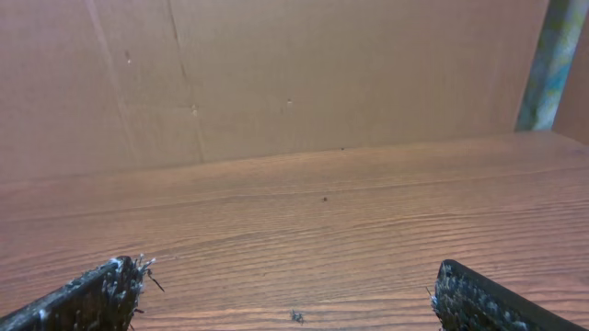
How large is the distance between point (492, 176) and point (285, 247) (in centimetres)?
35.2

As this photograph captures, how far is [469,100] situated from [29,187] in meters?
0.917

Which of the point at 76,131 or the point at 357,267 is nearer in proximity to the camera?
the point at 357,267

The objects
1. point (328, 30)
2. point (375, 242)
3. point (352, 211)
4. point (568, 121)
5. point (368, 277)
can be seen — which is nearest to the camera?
point (368, 277)

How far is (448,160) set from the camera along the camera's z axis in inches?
21.11

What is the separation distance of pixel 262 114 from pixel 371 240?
1.109 feet

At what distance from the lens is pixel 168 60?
0.552 metres

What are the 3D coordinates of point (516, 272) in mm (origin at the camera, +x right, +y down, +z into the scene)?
(231, 112, 304)

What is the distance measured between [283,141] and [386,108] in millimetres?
215

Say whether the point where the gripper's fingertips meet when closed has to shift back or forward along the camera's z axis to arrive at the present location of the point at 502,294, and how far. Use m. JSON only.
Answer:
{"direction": "back", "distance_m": 0.026}

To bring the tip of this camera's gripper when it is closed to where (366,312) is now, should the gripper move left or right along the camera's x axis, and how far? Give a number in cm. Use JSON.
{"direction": "right", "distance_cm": 7.1}

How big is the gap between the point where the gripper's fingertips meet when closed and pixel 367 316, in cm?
22.4

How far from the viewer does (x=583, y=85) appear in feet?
1.754

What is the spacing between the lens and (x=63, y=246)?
419 millimetres

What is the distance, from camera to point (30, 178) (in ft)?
2.133

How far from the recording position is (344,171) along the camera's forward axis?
53.9 cm

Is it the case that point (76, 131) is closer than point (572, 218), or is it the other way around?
point (572, 218)

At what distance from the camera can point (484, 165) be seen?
506 mm

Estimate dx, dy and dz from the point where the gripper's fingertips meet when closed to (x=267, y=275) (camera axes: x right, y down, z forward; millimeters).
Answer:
(-27, 90, 240)

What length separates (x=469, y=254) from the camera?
13.06 inches

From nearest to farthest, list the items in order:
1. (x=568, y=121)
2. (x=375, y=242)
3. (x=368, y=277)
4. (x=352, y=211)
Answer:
(x=368, y=277)
(x=375, y=242)
(x=352, y=211)
(x=568, y=121)

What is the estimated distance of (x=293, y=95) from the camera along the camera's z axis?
1.909 ft

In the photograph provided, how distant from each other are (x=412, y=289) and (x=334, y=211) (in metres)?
0.156

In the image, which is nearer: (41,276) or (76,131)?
(41,276)

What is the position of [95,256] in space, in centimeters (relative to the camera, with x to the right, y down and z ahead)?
(-26.1, 12.4, 39.3)

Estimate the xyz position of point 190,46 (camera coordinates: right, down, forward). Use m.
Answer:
(-0.184, -0.215, 0.543)

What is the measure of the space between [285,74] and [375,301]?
42.0 cm
